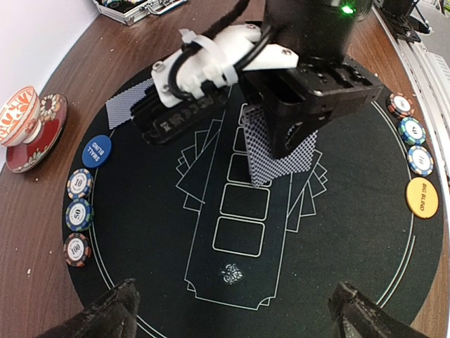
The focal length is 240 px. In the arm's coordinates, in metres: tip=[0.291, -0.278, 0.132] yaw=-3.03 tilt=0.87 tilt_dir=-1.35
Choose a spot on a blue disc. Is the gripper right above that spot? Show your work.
Blue disc: pixel (97, 149)
Where the gripper would land: (248, 289)
Gap right in the image ≈ -0.193 m
Gap up in the image ≈ 0.154 m
Image right, in the arm's axes = (cos(yaw), sin(yaw)) = (cos(-3.03), sin(-3.03)) = (-0.994, -0.111)
Image up, in the arm's axes = (-sin(yaw), cos(yaw)) = (0.111, -0.994)
Move = gap right × image right + gap up × image up = -0.193 × (-0.994, -0.111) + 0.154 × (0.111, -0.994) = (0.209, -0.132) m
Target = tip + move = (0.291, -0.278) + (0.209, -0.132) = (0.500, -0.410) m
Distance to move = √(0.209² + (-0.132)²) = 0.247 m
Lined up (within 0.02 m)? 0.247 ≥ 0.02, so no
